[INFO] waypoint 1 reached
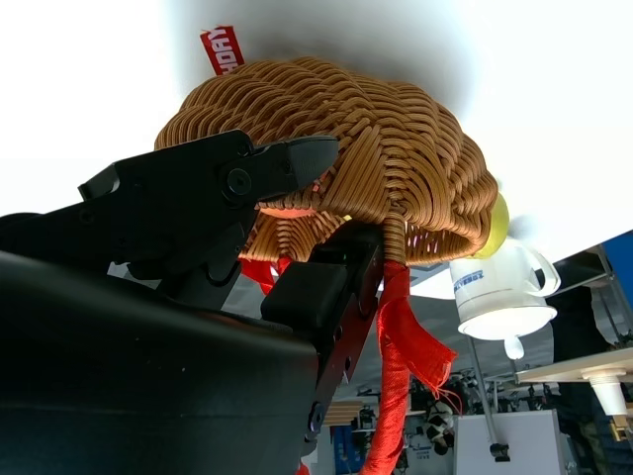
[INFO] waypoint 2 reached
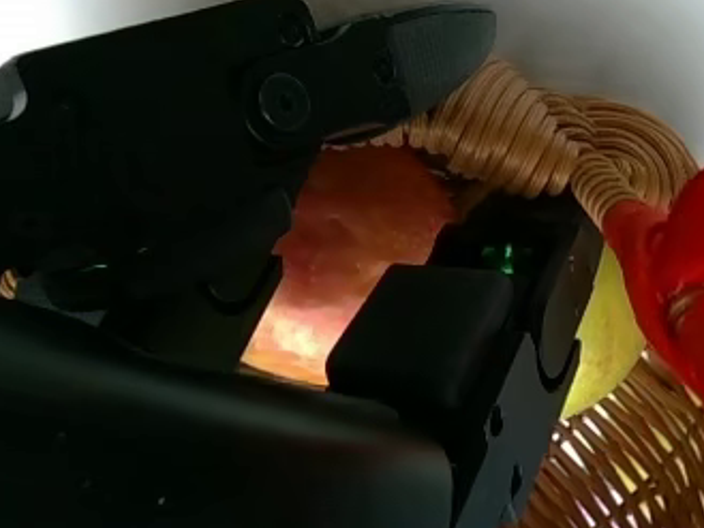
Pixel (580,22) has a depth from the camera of 204 mm.
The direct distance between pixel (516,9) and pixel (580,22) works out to 17 mm.
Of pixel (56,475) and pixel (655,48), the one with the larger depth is pixel (655,48).
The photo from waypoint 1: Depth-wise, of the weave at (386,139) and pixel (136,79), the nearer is the weave at (386,139).
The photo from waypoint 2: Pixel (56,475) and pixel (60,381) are 6 mm apart.
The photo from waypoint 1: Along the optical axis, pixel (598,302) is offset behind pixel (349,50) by 1504 mm.
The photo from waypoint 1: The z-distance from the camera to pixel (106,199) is 81 mm.
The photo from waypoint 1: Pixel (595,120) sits 293 mm from the camera.
